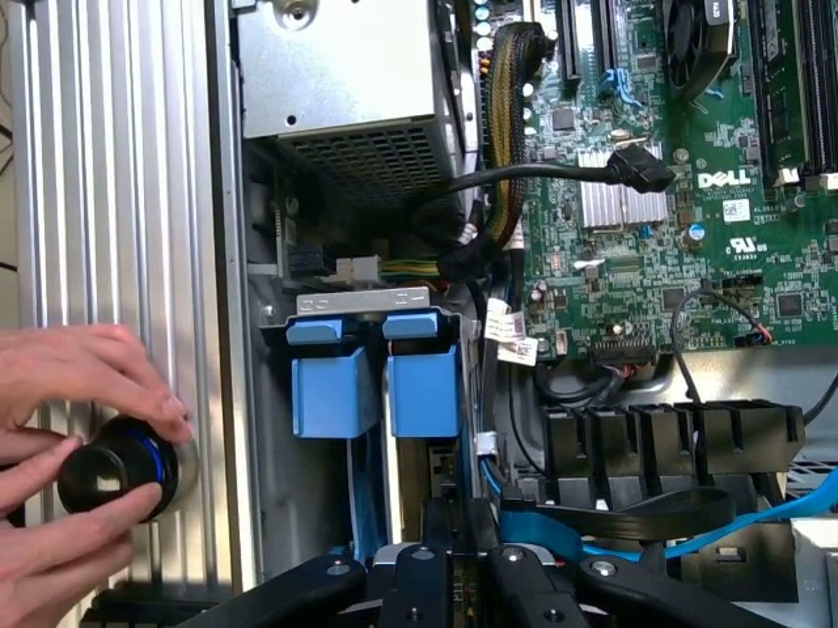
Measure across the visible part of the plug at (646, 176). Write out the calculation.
True span ≈ 2.7 cm
Endpoints: (614, 152), (665, 190)
Span in the image = √((665 - 614)² + (190 - 152)²) = 64 px
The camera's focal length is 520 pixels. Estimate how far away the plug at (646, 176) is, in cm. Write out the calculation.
Distance = focal length × true span / span in the image = 520 × 2.7 / 64 = 21.9 cm
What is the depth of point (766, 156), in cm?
27.1
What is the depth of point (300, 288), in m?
0.196
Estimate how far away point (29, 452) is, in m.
0.307
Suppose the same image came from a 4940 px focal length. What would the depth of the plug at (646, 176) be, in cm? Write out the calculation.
Distance = focal length × true span / span in the image = 4940 × 2.7 / 64 = 208.4 cm
